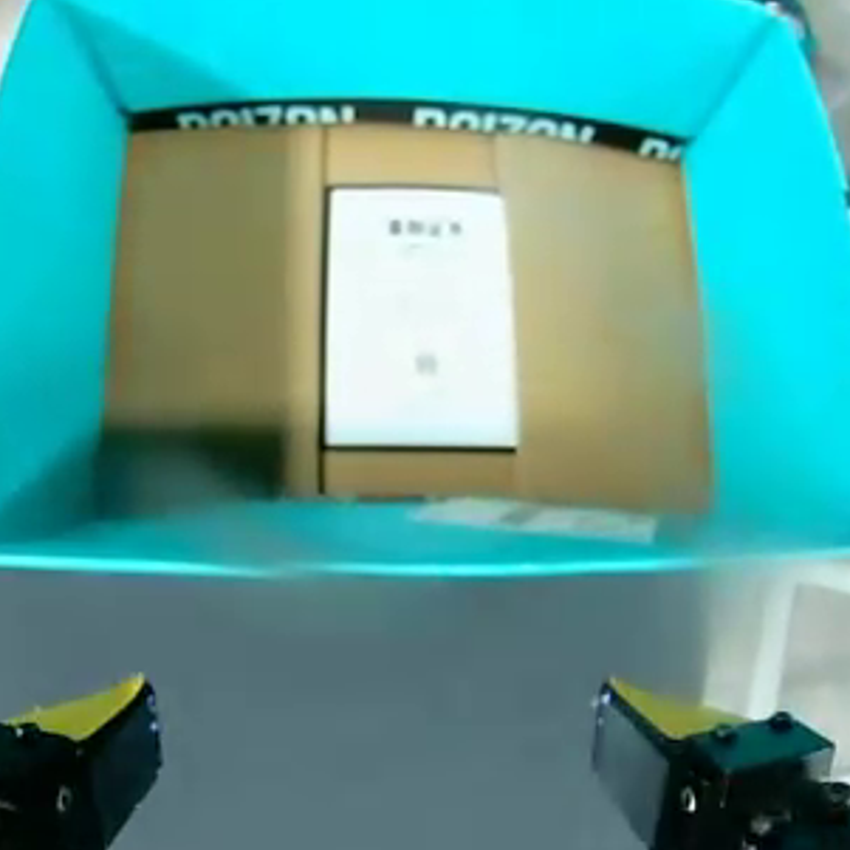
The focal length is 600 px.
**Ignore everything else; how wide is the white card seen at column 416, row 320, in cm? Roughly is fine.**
Something like 11 centimetres.

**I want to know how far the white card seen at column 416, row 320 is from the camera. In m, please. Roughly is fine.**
I'd say 0.35 metres.

